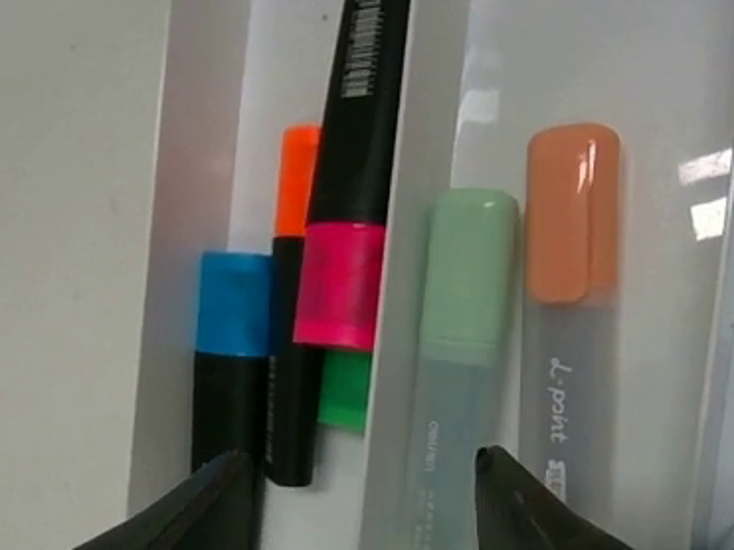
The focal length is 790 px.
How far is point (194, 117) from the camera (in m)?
0.240
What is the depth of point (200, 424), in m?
0.245
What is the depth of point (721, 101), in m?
0.188
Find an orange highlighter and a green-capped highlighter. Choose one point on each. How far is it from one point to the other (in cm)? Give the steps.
Orange highlighter: at (574, 161), depth ~ 18.8 cm
Green-capped highlighter: at (473, 220), depth ~ 20.0 cm
Offset in the image plane ~ 2.6 cm
Depth offset = 20.0 - 18.8 = 1.2 cm
Straight-line distance = sqrt(offset in the image plane**2 + depth offset**2) = sqrt(2.6**2 + 1.2**2) = 2.9 cm
